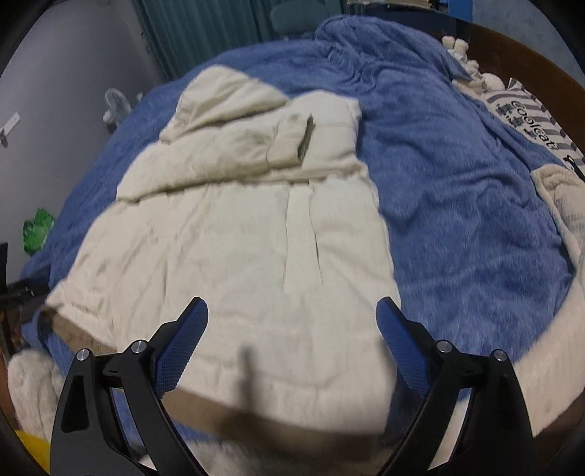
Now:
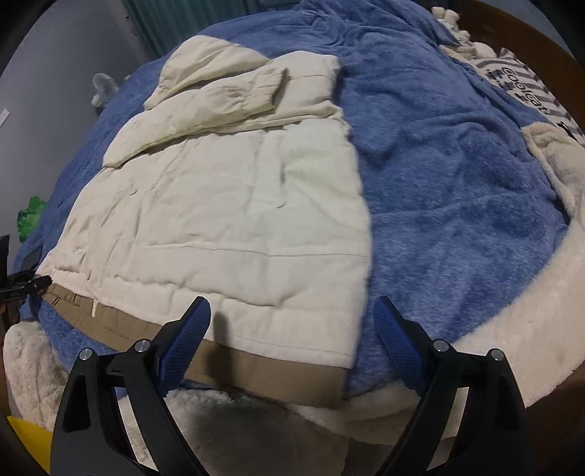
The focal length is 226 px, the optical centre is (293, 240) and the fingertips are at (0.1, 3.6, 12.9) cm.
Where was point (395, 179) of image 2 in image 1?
[419, 249]
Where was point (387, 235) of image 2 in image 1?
[411, 308]
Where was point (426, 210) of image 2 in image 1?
[445, 276]
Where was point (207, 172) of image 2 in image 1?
[234, 230]
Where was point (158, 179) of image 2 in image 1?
[181, 230]
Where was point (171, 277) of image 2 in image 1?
[216, 354]
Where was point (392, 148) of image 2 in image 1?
[415, 212]
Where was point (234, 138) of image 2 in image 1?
[260, 192]
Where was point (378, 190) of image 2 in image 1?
[404, 262]
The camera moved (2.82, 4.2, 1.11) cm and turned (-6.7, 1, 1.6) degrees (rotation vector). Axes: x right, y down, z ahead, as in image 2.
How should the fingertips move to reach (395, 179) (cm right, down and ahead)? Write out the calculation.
Match in image 1: (419, 249)
Lens distortion: too large to triangulate
Estimated depth ≈ 21.9 cm
Right of the camera ≈ 11.0 cm
Down from the camera ≈ -6.5 cm
From the fingertips = (right, down, depth) - fingertips = (11.0, -6.5, 21.9) - (0.1, 3.6, 12.9) = (10.9, -10.1, 9.0) cm
Would closing now pinch that exact spot? no
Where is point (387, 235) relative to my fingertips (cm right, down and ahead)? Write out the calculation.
Match in image 1: (411, 308)
Lens distortion: too large to triangulate
Estimated depth ≈ 18.8 cm
Right of the camera ≈ 8.4 cm
Down from the camera ≈ -0.4 cm
From the fingertips = (right, down, depth) - fingertips = (8.4, -0.4, 18.8) - (0.1, 3.6, 12.9) = (8.3, -4.0, 5.9) cm
Would closing now pinch that exact spot? no
